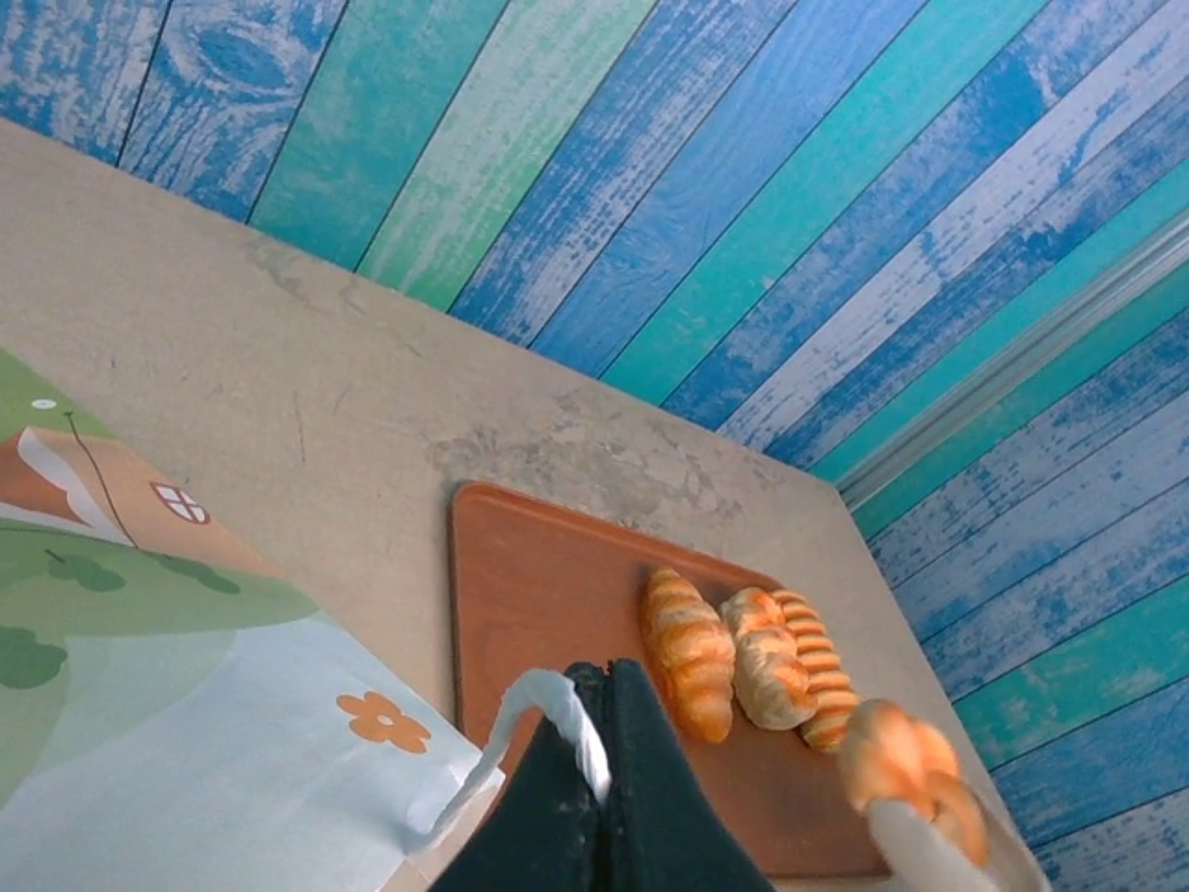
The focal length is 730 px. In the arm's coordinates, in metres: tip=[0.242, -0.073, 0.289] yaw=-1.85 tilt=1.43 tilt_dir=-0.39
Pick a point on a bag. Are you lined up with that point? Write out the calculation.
Bag: pixel (184, 746)
Spot straight below the gripper: below the picture
Offset right in the picture ≈ -0.030 m
Offset up in the picture ≈ 0.066 m
Picture right, in the arm's axes = (cos(yaw), sin(yaw)) = (cos(-1.85), sin(-1.85)) = (-0.276, -0.961)
Picture up, in the arm's axes = (-sin(yaw), cos(yaw)) = (0.961, -0.276)
Move = offset right × picture right + offset up × picture up = -0.030 × (-0.276, -0.961) + 0.066 × (0.961, -0.276) = (0.072, 0.011) m
Target = tip + move = (0.242, -0.073) + (0.072, 0.011) = (0.314, -0.062) m
Length of the move = √(0.072² + 0.011²) = 0.073 m
Lined up (within 0.02 m)? 0.073 ≥ 0.02, so no
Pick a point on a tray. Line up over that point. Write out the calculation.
Tray: pixel (539, 614)
Spot straight below the gripper: below the picture
Offset right in the picture ≈ 0.148 m
Offset up in the picture ≈ 0.272 m
Picture right, in the arm's axes = (cos(yaw), sin(yaw)) = (cos(-1.85), sin(-1.85)) = (-0.276, -0.961)
Picture up, in the arm's axes = (-sin(yaw), cos(yaw)) = (0.961, -0.276)
Move = offset right × picture right + offset up × picture up = 0.148 × (-0.276, -0.961) + 0.272 × (0.961, -0.276) = (0.221, -0.217) m
Target = tip + move = (0.242, -0.073) + (0.221, -0.217) = (0.463, -0.290) m
Length of the move = √(0.221² + (-0.217)²) = 0.310 m
Lined up already (within 0.02 m)? 0.310 ≥ 0.02, so no
